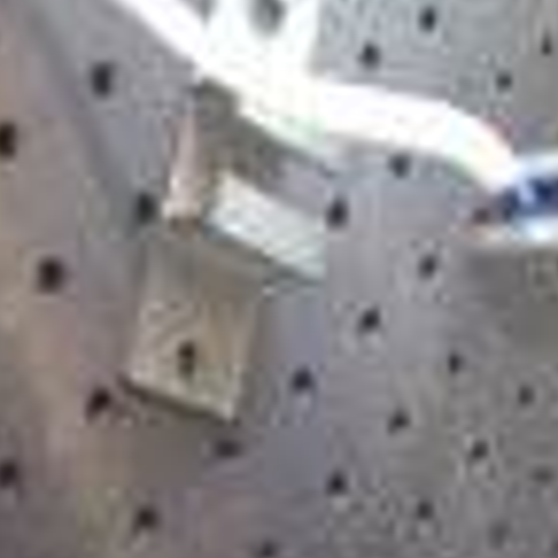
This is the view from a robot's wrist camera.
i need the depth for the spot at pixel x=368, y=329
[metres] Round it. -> It's about 0.23m away.
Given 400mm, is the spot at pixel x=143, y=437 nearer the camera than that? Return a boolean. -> True
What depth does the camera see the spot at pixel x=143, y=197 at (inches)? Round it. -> It's 7in away.
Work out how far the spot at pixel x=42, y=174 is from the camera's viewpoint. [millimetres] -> I'd say 171mm.
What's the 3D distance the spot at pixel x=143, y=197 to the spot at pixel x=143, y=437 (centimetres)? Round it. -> I get 4cm.
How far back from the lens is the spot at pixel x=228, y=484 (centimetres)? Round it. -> Somewhere near 20cm.
